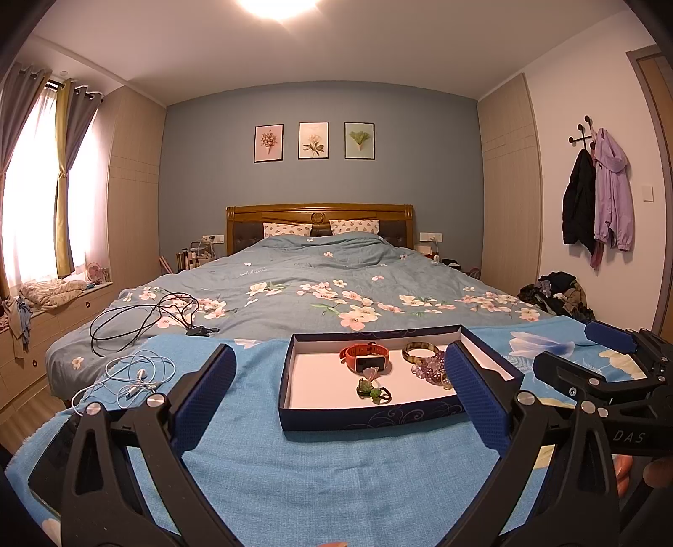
am i right that pixel (406, 102) is further from camera than pixel (245, 292)
Answer yes or no. -> Yes
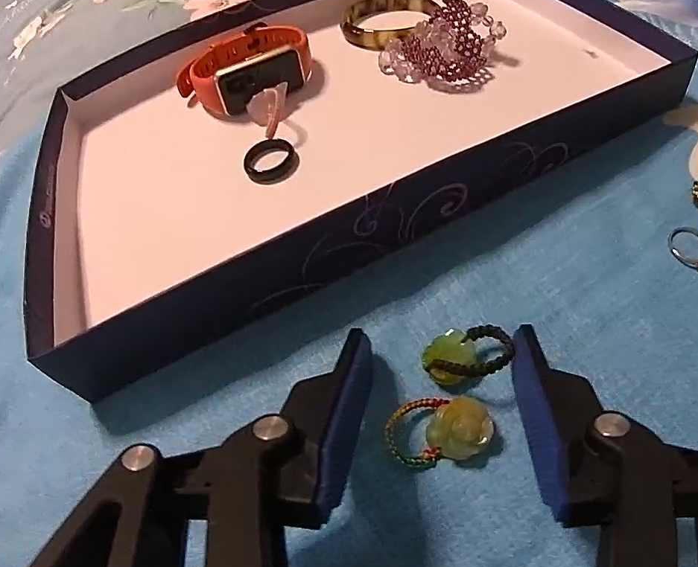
am i right that pixel (157, 39) is further from camera than pixel (122, 300)
Answer yes or no. -> Yes
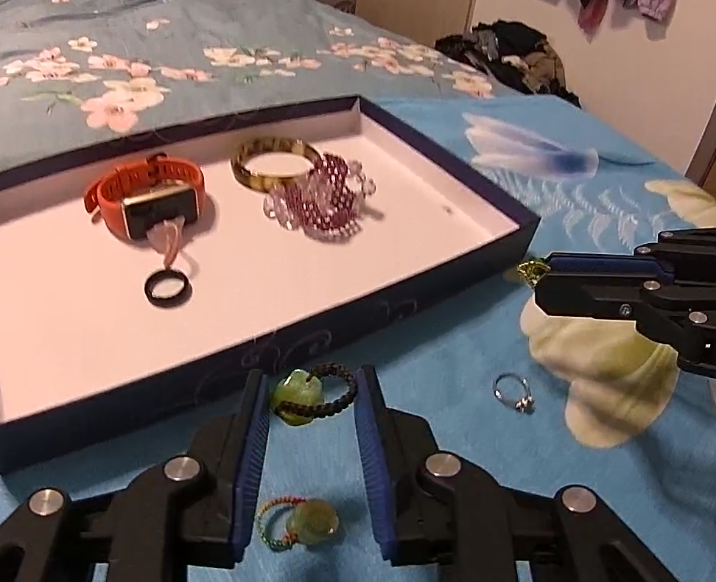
am i right that pixel (439, 488) is further from camera than pixel (300, 46)
Answer yes or no. -> No
